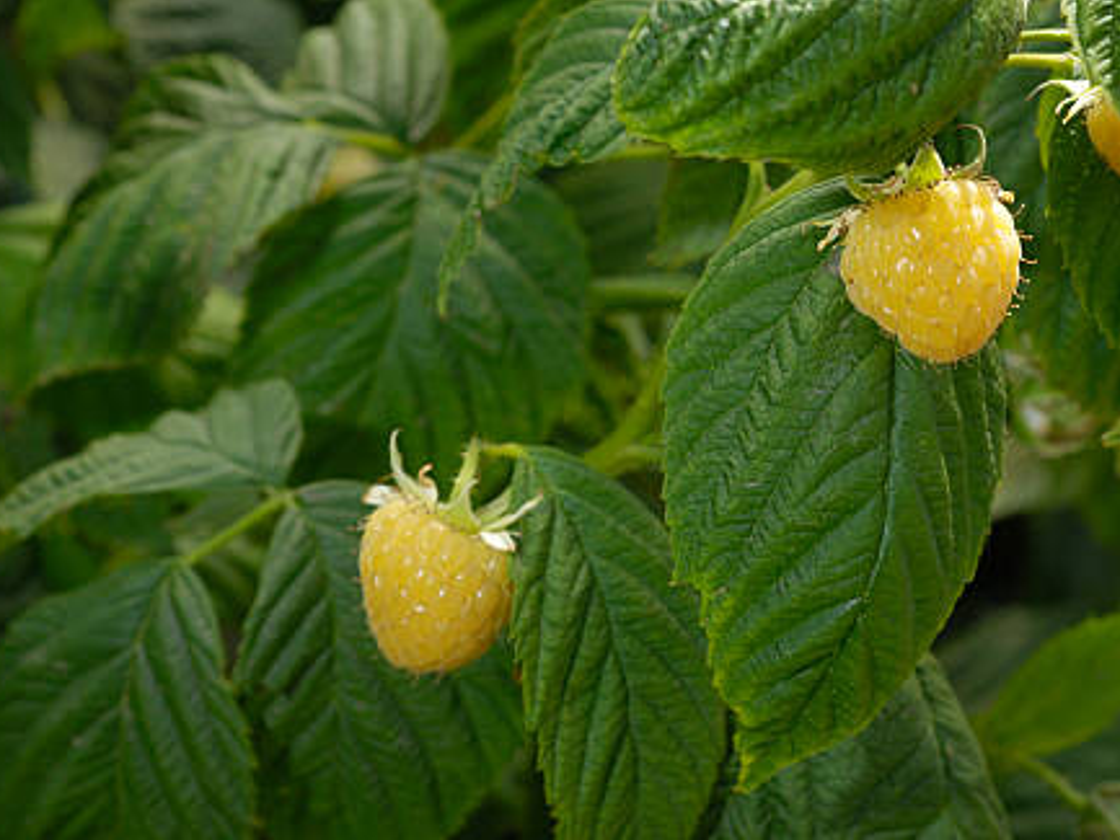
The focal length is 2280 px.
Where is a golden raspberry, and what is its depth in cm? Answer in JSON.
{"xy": [935, 267], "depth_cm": 23.9}
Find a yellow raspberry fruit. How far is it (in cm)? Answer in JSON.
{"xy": [435, 569], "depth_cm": 27.7}
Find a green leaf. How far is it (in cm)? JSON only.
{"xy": [816, 487], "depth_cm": 24.8}
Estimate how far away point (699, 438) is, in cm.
25.2
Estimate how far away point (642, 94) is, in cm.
22.9
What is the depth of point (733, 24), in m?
0.230
